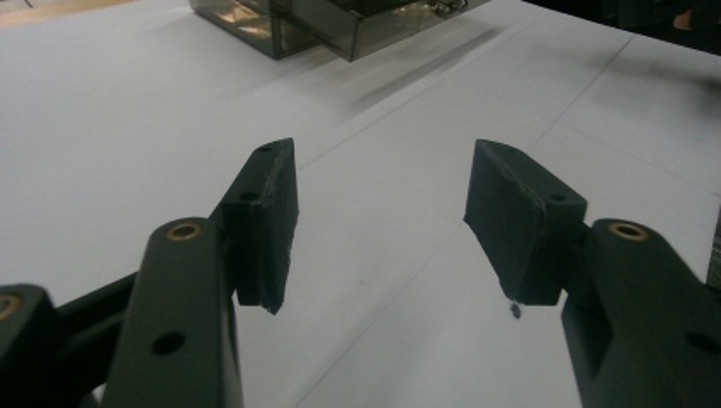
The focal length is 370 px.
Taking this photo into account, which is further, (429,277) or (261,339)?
(429,277)

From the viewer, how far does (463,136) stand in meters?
0.255

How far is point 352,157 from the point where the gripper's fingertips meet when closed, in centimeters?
12.6

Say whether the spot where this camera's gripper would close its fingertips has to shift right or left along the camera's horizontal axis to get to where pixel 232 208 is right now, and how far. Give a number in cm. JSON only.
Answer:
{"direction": "left", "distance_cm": 3.3}

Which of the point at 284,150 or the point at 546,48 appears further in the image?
the point at 546,48

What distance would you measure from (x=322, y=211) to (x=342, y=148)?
0.180ft

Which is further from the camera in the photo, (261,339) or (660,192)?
(660,192)

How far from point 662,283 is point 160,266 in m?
0.088

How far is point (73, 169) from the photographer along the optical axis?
0.205 meters

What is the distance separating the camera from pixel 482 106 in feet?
0.934

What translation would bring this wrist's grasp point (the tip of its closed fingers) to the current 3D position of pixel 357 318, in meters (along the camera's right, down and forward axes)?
(-0.006, 0.054, 0.051)

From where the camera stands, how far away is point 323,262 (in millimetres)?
176

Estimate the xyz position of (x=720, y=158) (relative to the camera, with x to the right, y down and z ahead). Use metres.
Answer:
(0.257, -0.032, 0.262)

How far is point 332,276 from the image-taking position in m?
0.172

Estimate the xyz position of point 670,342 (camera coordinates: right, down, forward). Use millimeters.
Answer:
(43, 19, 51)

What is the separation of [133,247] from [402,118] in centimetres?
18.4

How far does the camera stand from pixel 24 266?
0.162m

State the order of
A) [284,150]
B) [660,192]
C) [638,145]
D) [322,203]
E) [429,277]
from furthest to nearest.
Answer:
[638,145] → [660,192] → [322,203] → [429,277] → [284,150]

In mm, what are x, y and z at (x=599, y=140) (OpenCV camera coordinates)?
(173, -46, 265)

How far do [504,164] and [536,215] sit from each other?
0.021 meters

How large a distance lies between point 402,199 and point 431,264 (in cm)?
4.4

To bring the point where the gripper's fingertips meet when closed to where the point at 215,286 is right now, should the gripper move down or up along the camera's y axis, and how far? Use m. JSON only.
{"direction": "down", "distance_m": 0.019}

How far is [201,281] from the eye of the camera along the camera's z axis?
6.5cm

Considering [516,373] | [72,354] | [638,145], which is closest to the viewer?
[72,354]

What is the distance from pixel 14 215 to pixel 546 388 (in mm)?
256

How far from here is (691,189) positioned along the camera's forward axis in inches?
9.30

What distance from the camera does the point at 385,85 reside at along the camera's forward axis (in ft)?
0.960
